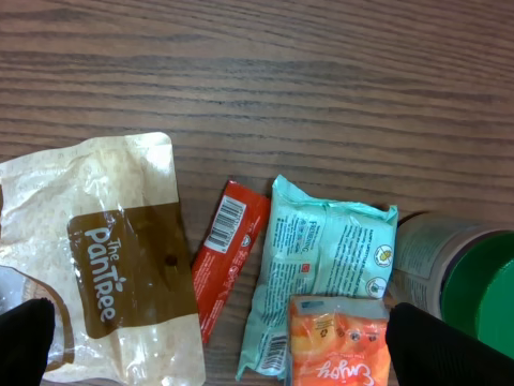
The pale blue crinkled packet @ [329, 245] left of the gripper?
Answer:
No
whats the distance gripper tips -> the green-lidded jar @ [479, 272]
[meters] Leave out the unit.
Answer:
0.126
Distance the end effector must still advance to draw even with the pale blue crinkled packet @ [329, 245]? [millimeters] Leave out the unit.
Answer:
99
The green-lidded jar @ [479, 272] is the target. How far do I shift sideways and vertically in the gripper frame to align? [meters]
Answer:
0.112 right; 0.024 down
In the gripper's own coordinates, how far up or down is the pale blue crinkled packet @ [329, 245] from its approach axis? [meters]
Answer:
0.041 down
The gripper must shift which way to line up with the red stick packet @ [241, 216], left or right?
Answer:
right
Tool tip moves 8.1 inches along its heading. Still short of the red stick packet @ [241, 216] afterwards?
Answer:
No
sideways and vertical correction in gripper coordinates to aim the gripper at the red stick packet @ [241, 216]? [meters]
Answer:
0.011 right; 0.031 down
